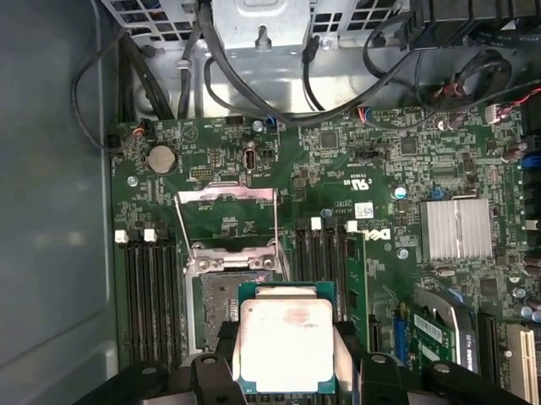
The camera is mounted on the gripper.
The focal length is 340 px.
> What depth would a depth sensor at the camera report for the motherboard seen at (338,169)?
245 millimetres
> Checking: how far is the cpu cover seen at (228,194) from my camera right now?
238 millimetres
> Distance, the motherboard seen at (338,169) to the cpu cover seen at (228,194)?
82 millimetres
